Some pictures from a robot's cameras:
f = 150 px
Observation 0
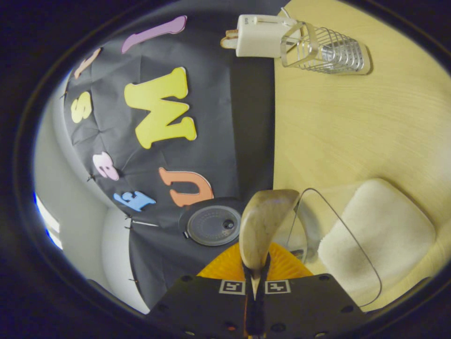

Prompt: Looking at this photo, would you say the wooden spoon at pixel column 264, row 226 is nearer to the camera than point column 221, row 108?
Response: yes

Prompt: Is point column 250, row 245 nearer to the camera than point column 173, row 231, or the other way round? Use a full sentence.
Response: Comparing point column 173, row 231 with point column 250, row 245, the nearer to the camera is point column 250, row 245.

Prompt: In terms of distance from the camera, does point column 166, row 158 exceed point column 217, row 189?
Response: no

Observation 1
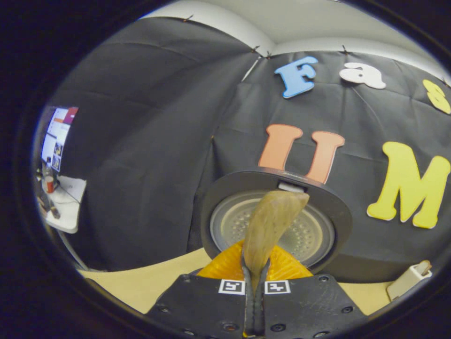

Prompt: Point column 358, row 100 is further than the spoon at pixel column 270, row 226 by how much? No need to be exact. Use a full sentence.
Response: Depth-wise, point column 358, row 100 exceeds the spoon at pixel column 270, row 226 by 33 centimeters.

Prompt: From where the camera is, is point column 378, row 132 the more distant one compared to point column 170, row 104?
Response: no

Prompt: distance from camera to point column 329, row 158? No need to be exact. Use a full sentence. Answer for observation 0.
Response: Point column 329, row 158 lies at roughly 30 centimeters from the camera.

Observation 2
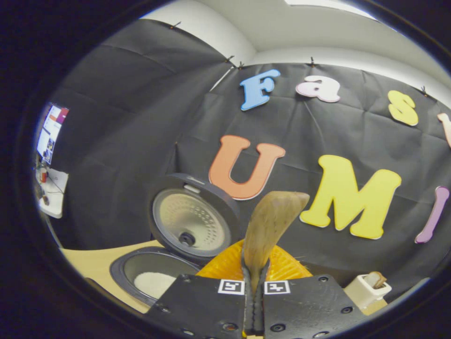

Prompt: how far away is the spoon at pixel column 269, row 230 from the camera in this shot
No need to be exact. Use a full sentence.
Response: The camera is separated from the spoon at pixel column 269, row 230 by 9 centimeters.

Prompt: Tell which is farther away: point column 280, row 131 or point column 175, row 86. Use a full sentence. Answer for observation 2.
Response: Looking at point column 280, row 131 and point column 175, row 86, the one further back is point column 175, row 86.

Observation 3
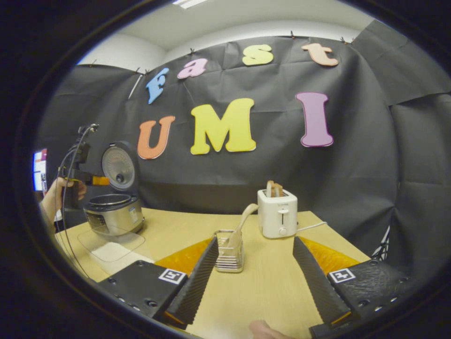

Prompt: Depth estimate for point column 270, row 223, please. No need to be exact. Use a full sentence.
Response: Point column 270, row 223 appears at a camera distance of 45 centimeters.

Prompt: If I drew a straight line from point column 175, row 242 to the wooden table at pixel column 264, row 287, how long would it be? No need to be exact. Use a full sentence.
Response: The direct distance between point column 175, row 242 and the wooden table at pixel column 264, row 287 works out to 36 centimeters.

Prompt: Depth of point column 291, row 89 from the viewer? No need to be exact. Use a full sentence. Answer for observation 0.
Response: Along the camera's viewing axis, point column 291, row 89 is 41 centimeters out.

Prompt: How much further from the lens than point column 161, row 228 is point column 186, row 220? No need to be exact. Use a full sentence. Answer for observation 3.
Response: Subtracting the depth of point column 161, row 228 from that of point column 186, row 220 gives 11 centimeters.

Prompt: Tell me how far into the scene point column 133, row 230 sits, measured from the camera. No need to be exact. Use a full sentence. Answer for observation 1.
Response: The depth of point column 133, row 230 is 63 centimeters.

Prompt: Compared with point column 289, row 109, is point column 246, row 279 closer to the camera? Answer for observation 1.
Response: yes

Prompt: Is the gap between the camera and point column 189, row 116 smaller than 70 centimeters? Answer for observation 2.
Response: no

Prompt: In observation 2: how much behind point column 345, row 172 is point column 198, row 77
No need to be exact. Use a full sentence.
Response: Depth-wise, point column 198, row 77 exceeds point column 345, row 172 by 46 centimeters.

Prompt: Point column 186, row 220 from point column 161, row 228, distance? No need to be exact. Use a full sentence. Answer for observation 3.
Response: The direct distance between point column 186, row 220 and point column 161, row 228 works out to 15 centimeters.

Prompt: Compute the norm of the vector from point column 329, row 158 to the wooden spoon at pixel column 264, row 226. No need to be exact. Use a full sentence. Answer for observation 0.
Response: The straight-line distance between point column 329, row 158 and the wooden spoon at pixel column 264, row 226 is 31 centimeters.

